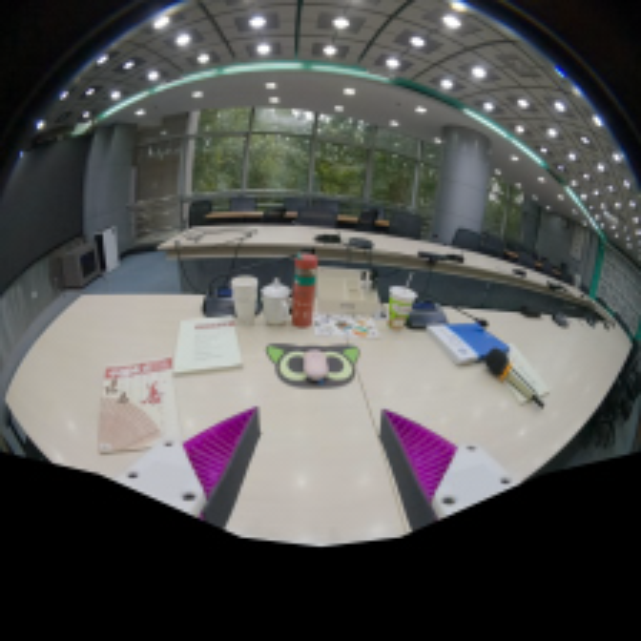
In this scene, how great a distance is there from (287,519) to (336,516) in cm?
7.5

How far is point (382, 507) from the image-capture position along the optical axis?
1.020 feet

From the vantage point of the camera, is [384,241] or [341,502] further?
[384,241]

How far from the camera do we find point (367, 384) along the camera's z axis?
1.907 ft

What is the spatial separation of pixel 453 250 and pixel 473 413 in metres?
2.600

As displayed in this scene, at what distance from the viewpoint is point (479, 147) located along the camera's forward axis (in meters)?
2.860

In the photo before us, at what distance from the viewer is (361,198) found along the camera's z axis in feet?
16.875

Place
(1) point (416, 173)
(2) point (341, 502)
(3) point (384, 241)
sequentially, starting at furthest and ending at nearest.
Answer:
(1) point (416, 173), (3) point (384, 241), (2) point (341, 502)

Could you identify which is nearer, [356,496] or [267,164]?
[356,496]

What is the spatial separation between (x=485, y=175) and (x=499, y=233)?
151.38 inches

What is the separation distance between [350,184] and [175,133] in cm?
410.0

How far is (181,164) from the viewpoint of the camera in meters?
3.769

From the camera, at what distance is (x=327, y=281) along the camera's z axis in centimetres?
91.7

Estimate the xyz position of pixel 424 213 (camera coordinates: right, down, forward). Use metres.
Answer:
(2.629, -2.692, 5.537)

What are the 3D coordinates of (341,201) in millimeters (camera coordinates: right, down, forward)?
(465, -2604, 5097)

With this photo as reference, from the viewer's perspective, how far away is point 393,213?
3.292m

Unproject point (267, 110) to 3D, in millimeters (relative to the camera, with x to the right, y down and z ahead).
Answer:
(-1103, -4334, 3679)

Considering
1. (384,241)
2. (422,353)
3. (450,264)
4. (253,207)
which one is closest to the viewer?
(422,353)

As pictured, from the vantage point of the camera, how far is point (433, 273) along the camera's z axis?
7.077ft

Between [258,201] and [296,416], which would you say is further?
[258,201]

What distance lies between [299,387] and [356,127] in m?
5.750

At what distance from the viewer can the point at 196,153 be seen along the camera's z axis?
384.5 centimetres

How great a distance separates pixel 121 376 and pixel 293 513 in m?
0.520
